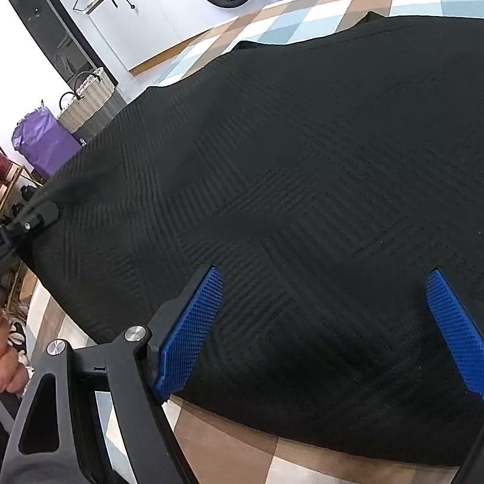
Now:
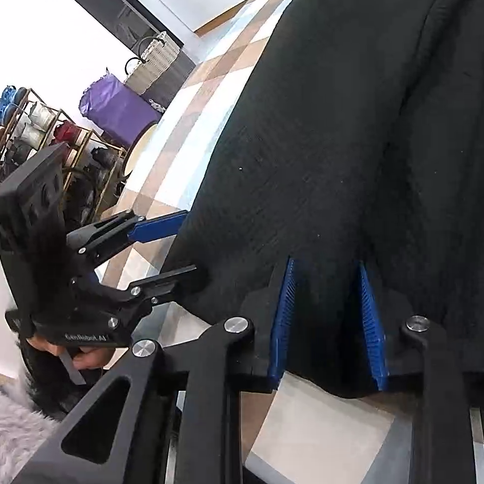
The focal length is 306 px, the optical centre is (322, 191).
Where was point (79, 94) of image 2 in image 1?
[13, 125]
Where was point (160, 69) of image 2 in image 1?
[93, 107]
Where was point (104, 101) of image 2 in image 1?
[37, 136]
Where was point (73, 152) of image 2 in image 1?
[3, 187]
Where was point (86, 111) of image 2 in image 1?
[18, 145]
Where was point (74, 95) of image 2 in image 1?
[8, 125]
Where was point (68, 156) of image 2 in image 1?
out of view
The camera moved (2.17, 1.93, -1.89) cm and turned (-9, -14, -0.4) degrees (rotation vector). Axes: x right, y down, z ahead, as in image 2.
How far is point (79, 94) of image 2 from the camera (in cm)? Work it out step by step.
In image 1: (13, 125)
Lens distortion: too large to triangulate
Estimated depth ≈ 158.5 cm
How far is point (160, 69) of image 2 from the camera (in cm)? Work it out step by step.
In image 1: (93, 107)
Lens distortion: too large to triangulate
Estimated depth ≈ 150.0 cm
